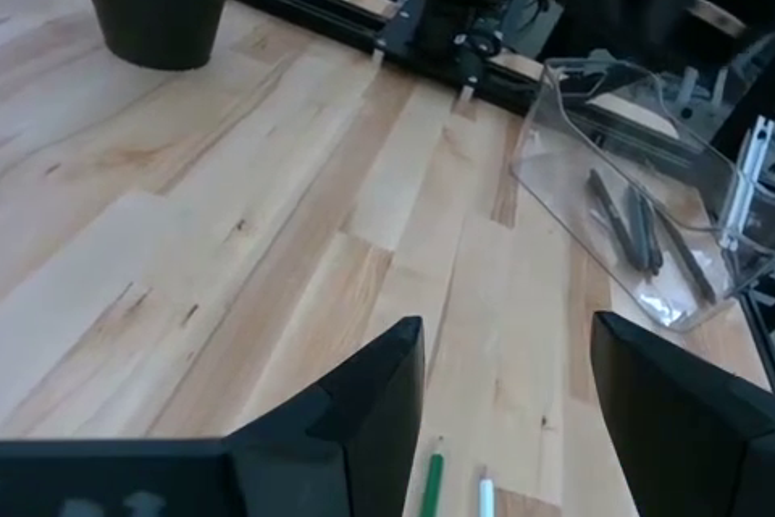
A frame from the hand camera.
1. What move in the gripper's own frame would carry the fingertips to the green pencil at pixel (431,491)? (Unit: centimeters) Use signs: + is right and up and forward.
(-2.3, -14.9, 10.6)
2. distance from fingertips to the white pencil at pixel (490,500)? (Unit: centimeters)
19.2
